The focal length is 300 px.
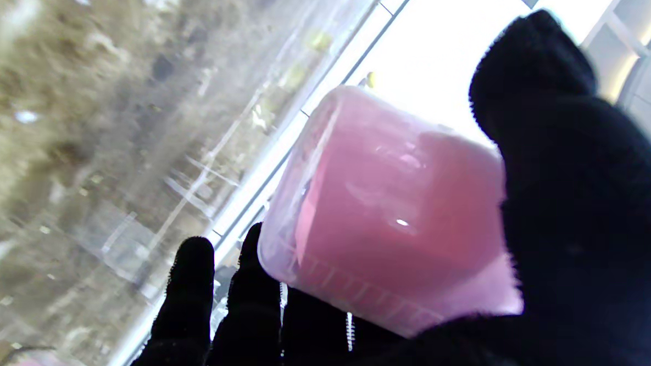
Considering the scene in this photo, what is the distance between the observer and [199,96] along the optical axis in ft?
0.49

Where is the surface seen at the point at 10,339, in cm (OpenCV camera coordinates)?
(-13.9, 6.9, 12.5)

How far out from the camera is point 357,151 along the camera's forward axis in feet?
0.25

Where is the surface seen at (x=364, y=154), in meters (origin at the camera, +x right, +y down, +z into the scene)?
(0.010, -0.007, 0.077)

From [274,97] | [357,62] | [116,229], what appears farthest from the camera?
[357,62]

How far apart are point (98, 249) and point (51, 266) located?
2.9 centimetres

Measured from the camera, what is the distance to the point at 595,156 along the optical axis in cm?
5.1

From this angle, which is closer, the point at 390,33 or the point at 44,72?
the point at 44,72

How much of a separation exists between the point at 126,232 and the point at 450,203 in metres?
0.18

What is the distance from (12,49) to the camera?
0.203 feet

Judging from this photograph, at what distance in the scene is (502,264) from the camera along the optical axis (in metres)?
0.08

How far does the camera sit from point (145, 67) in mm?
103

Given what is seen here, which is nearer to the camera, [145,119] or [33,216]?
[33,216]

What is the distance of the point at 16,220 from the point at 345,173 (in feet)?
0.34

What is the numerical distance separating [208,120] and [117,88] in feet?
0.27

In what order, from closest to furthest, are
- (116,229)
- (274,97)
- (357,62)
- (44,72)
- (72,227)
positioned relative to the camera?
1. (44,72)
2. (72,227)
3. (116,229)
4. (274,97)
5. (357,62)

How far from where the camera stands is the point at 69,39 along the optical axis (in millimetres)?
72

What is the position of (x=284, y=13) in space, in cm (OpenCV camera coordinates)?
(-2.4, -10.2, 17.9)

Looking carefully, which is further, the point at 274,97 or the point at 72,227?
the point at 274,97

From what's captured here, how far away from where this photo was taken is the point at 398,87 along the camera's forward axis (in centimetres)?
53.3

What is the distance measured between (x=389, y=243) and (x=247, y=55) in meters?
0.14

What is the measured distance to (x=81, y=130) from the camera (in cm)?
9.3

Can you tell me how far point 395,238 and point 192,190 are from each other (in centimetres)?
20.1
